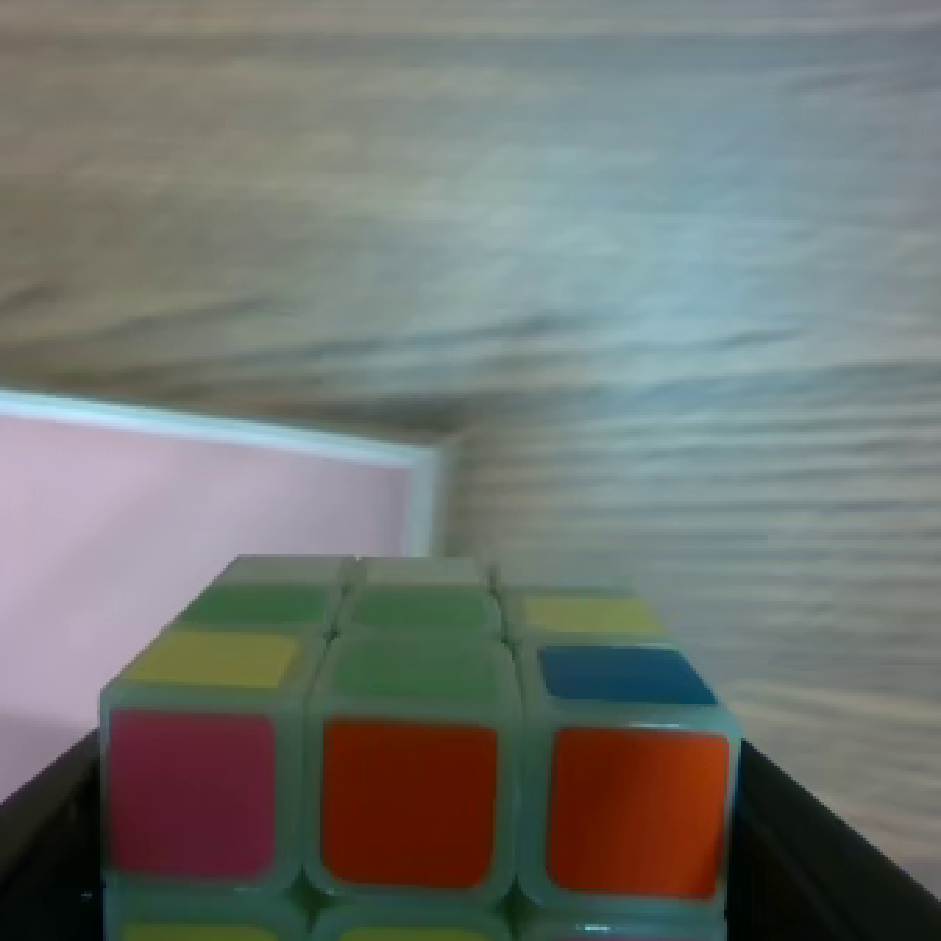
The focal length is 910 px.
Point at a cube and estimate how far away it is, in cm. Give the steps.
Location: (416, 708)
Edges: (406, 894), (419, 638)
Span in pixels = √((419 − 406)² + (894 − 638)²) = 256 px
Physical span ≈ 2.4 cm
Distance = focal length × physical span / span in pixels = 910 × 2.4 / 256 = 8.5 cm
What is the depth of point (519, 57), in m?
0.304
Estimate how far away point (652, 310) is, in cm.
30.3
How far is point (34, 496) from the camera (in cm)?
33.6
